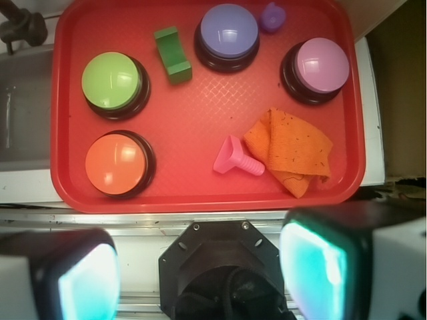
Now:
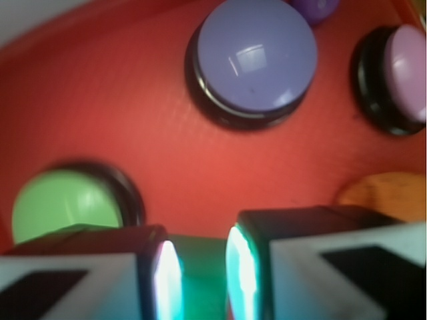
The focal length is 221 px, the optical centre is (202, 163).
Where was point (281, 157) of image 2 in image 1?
[233, 93]
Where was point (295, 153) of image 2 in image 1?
[241, 93]
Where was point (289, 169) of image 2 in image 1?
[236, 100]
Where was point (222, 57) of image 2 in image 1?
[215, 30]
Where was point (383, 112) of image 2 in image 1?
[293, 85]
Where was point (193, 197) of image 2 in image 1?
[182, 97]
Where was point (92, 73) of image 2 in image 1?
[155, 24]
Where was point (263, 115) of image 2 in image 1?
[227, 62]
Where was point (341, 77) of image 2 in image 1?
[278, 65]
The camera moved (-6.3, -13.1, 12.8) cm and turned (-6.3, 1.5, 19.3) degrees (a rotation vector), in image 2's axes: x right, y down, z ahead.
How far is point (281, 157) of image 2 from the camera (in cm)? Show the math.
In image 1: (233, 93)
Lens distortion: small
Without the rotation = (233, 93) rotated by (6.3, -1.5, -19.3) degrees = (198, 60)
Shift in y = 60 - 157 = -97 px
Pixels from centre = 60 - 163 = -103 px
Depth = (focal length · move down - pixels from centre · move ahead) / shift = (221 · (-13.1) - (-103) · 12.8) / (-97) = (-2895.1 - (-1318.4)) / (-97) = -1576.7 / (-97) = 16.3 cm
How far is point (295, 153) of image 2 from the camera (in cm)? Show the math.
In image 1: (241, 93)
Lens distortion: small
Without the rotation = (241, 93) rotated by (6.3, -1.5, -19.3) degrees = (206, 57)
Shift in y = 57 - 153 = -96 px
Pixels from centre = 57 - 163 = -106 px
Depth = (focal length · move down - pixels from centre · move ahead) / shift = (221 · (-13.1) - (-106) · 12.8) / (-96) = (-2895.1 - (-1356.8)) / (-96) = -1538.3 / (-96) = 16.0 cm
